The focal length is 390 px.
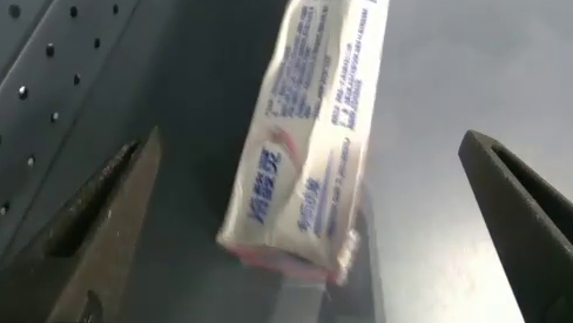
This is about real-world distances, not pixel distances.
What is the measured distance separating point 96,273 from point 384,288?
4.52 inches

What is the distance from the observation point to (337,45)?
13.3 centimetres

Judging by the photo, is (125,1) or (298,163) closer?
(298,163)

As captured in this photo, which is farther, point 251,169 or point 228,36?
point 228,36

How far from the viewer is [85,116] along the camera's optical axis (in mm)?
195

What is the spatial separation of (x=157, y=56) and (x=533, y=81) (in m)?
0.20

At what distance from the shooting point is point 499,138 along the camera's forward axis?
18.3 cm

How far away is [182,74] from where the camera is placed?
0.664 ft

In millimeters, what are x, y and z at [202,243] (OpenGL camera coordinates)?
(-37, -36, -166)

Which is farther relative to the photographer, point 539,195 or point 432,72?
point 432,72

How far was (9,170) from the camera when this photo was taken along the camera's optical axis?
0.538 ft

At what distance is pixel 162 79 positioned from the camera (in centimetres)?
20.1

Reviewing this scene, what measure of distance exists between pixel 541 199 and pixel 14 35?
0.642 feet

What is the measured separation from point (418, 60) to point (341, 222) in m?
0.12

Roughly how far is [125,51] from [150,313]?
13.7 centimetres

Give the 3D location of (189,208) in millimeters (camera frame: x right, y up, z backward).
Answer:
(-44, -21, -174)

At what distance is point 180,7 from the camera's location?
21.8cm

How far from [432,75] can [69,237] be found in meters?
0.17

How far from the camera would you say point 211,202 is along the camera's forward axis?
0.17 m

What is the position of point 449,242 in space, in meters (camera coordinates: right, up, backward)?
(0.069, -0.035, -0.164)

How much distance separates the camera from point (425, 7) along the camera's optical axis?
211 mm
